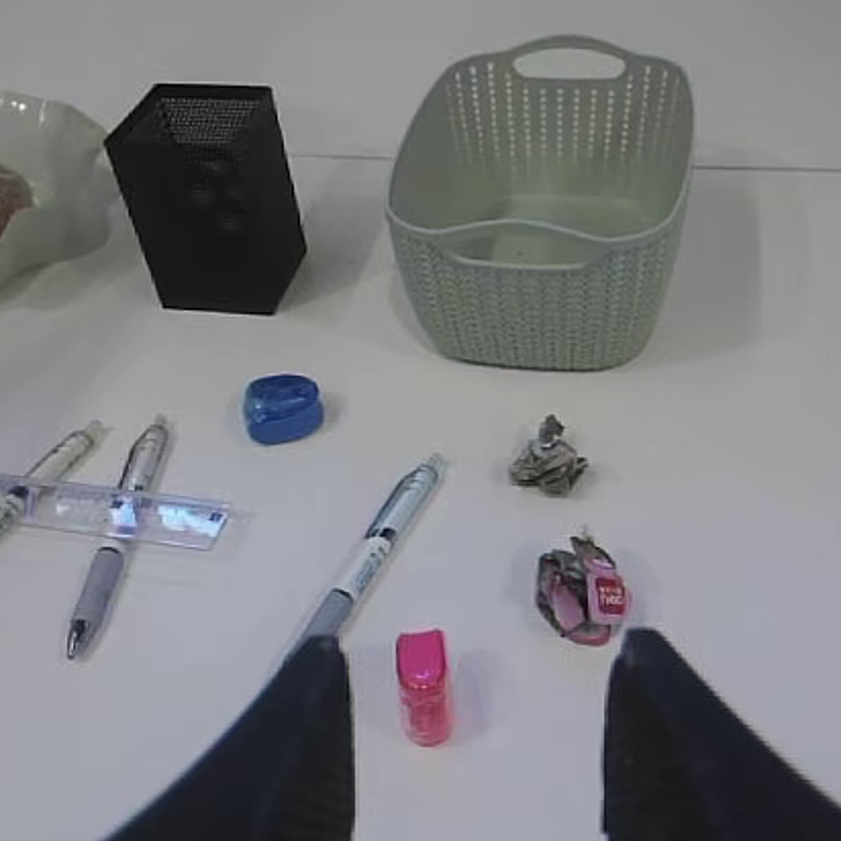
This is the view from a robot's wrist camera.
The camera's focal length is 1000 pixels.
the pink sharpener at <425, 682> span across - 2cm
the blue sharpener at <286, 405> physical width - 4cm
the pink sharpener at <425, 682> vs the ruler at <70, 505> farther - the ruler
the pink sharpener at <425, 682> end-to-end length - 4cm
